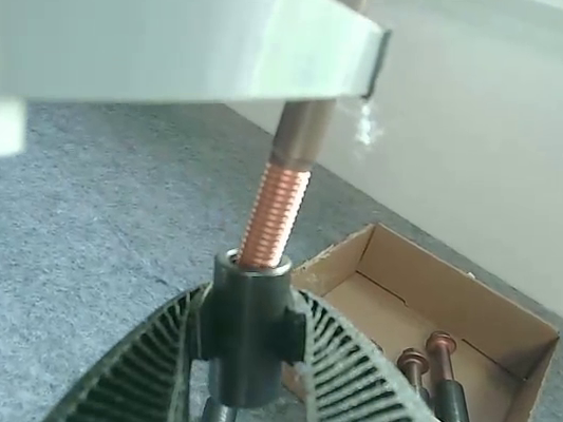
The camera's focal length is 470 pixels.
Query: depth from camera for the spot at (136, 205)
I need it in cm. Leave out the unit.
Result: 42.4
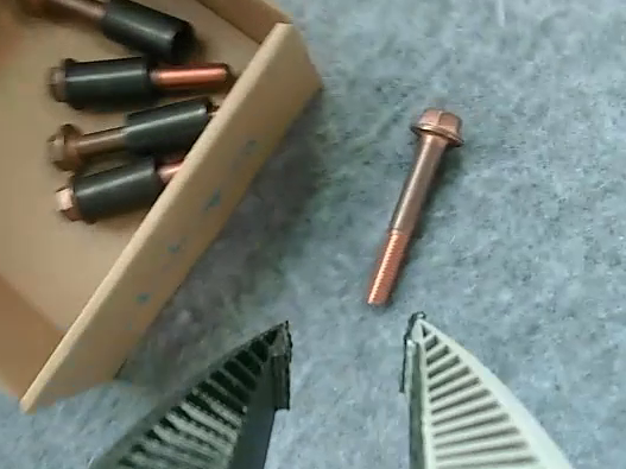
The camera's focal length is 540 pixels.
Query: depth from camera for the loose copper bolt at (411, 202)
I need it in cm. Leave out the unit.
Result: 19.7
